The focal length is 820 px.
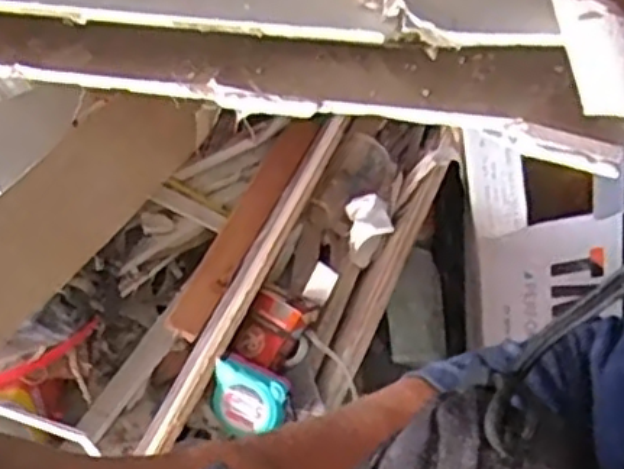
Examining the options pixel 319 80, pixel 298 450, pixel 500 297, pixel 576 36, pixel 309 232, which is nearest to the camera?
pixel 298 450

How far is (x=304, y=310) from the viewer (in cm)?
77.8

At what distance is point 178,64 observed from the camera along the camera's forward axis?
75.3cm

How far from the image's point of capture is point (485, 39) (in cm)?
70.1

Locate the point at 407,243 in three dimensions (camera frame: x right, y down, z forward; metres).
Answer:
(0.099, 0.010, 0.866)

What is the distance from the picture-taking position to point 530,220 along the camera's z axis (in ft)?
3.056

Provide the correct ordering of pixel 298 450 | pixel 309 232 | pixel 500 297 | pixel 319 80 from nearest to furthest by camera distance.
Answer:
pixel 298 450
pixel 319 80
pixel 309 232
pixel 500 297

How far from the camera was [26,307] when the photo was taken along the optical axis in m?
0.757

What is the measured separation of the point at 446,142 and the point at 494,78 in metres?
0.166

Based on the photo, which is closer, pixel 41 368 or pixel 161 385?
pixel 41 368

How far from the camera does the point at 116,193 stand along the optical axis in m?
0.844

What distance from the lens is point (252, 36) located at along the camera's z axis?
0.729m

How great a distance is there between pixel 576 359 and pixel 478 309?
0.629 meters

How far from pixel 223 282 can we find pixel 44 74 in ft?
1.006

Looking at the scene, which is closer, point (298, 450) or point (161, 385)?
point (298, 450)

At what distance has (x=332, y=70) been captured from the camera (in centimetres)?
75.9

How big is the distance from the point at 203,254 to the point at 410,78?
0.360 m

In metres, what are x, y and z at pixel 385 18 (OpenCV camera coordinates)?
(0.065, -0.193, 0.752)

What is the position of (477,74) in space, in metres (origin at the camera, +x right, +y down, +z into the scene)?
(0.149, -0.145, 0.771)

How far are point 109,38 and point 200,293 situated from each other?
11.72 inches

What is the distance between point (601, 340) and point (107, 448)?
0.683 m

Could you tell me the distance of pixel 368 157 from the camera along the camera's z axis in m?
0.917

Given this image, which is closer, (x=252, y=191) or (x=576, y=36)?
(x=576, y=36)
